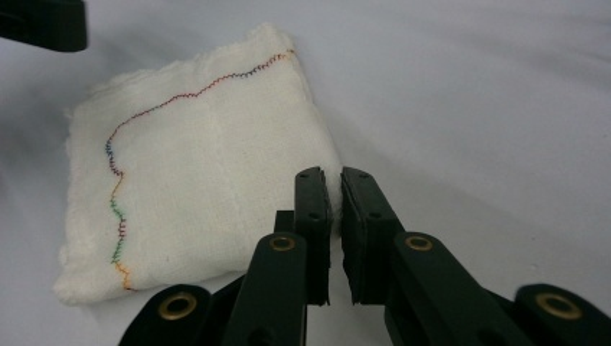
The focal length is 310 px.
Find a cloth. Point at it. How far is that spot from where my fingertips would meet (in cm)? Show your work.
Where the fingertips would meet: at (329, 191), depth ≈ 11.2 cm
Cloth: at (198, 133), depth ≈ 17.0 cm
Ahead = object depth - fingertip depth = 17.0 - 11.2 = 5.8 cm
Right of the fingertips ≈ -6.7 cm
Down from the fingertips ≈ -2.8 cm
Straight-line distance = sqrt(ahead^2 + right^2 + down^2) = sqrt(5.8^2 + (-6.7)^2 + (-2.8)^2) = 9.3 cm
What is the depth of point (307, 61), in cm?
18.1
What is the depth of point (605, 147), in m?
0.120
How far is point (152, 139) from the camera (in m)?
0.178
